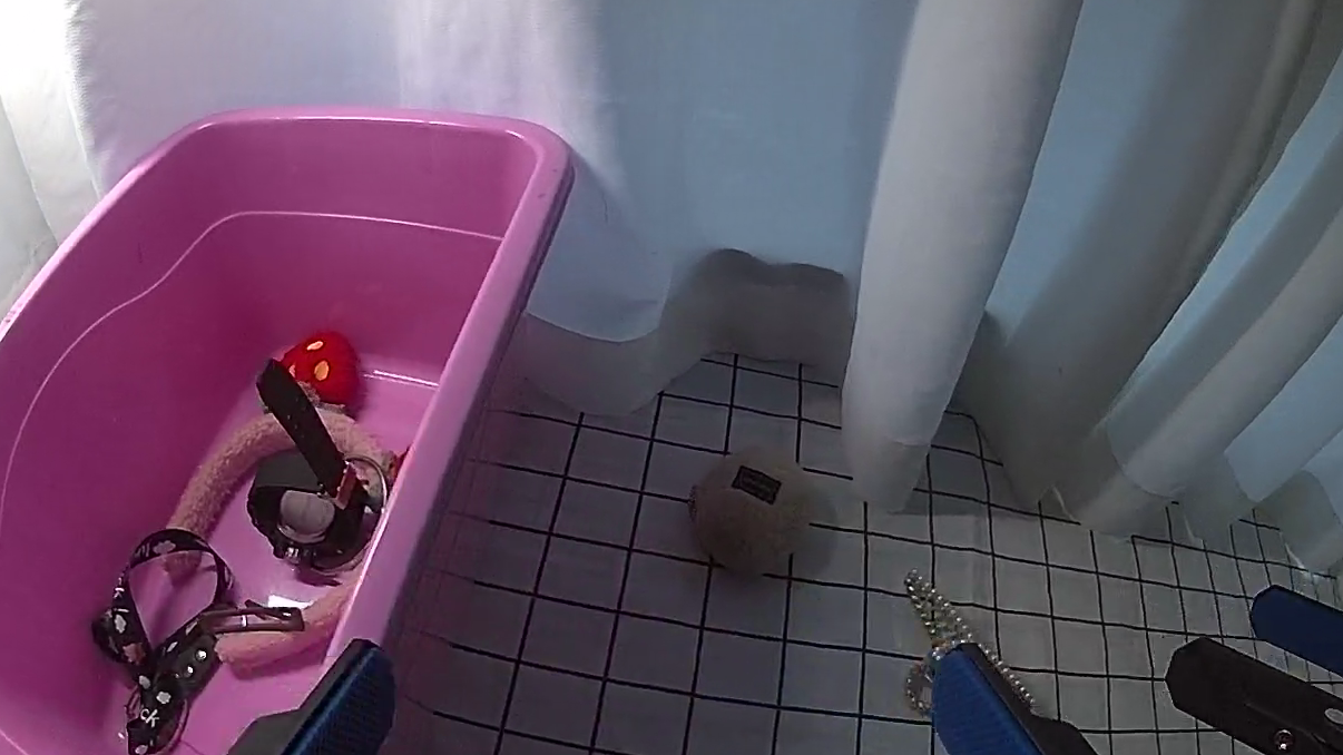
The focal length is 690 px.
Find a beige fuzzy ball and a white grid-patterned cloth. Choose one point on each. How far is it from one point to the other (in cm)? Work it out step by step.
Beige fuzzy ball: at (753, 509), depth ≈ 36.4 cm
White grid-patterned cloth: at (666, 715), depth ≈ 33.9 cm
Difference in the image plane ≈ 11.6 cm
Depth difference = 36.4 − 33.9 = 2.5 cm
Total distance = √(difference in the image plane² + depth difference²) = √(11.6² + 2.5²) = 11.9 cm
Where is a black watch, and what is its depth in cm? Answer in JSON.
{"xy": [310, 492], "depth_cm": 32.3}
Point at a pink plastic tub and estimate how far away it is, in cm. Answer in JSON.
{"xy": [488, 336], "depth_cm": 21.9}
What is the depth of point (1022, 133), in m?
0.212
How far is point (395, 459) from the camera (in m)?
0.368
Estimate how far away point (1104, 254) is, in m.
0.302
